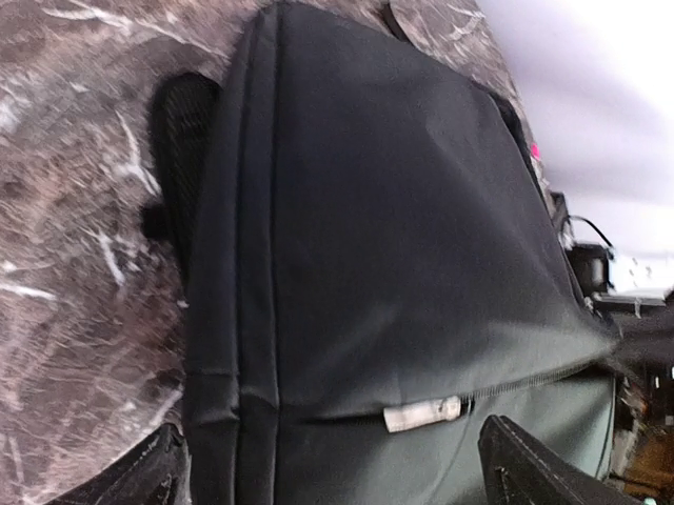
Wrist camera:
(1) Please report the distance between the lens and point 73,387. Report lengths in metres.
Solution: 0.211
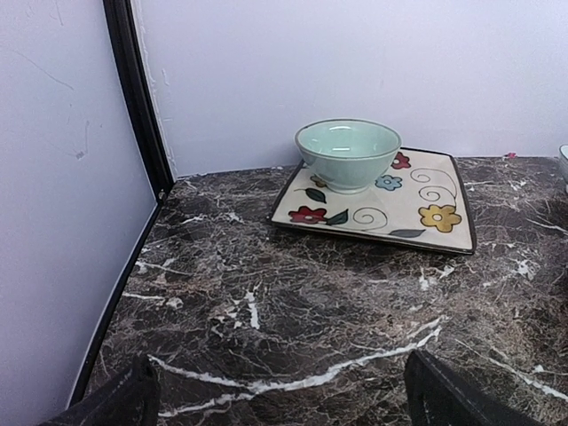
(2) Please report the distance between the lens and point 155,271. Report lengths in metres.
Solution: 0.286
